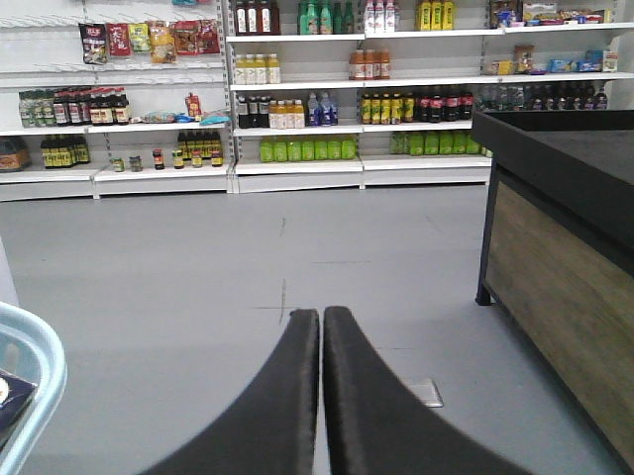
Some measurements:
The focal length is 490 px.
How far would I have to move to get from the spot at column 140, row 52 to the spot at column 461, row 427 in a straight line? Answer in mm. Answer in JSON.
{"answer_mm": 3222}
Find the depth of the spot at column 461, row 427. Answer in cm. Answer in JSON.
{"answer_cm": 137.7}
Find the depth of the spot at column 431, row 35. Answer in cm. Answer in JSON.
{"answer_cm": 324.8}
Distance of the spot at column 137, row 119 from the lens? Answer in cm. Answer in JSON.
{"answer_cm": 351.3}
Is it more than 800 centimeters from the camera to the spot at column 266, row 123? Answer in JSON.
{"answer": false}
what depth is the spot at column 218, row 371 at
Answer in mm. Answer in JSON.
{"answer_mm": 1640}
